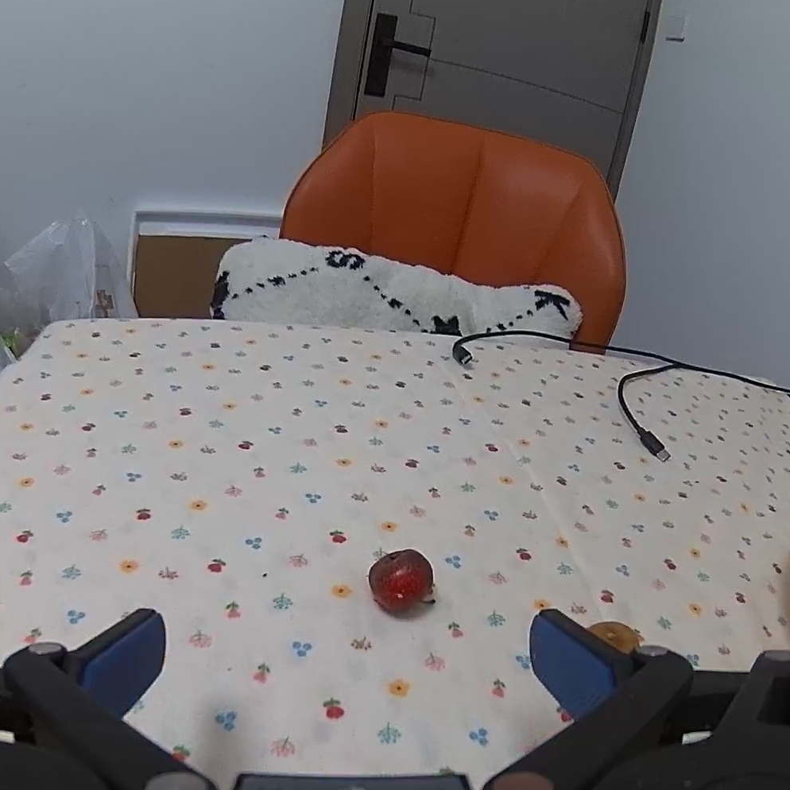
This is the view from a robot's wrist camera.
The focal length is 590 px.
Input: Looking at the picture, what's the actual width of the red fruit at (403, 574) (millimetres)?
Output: 25
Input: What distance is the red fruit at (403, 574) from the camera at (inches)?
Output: 9.0
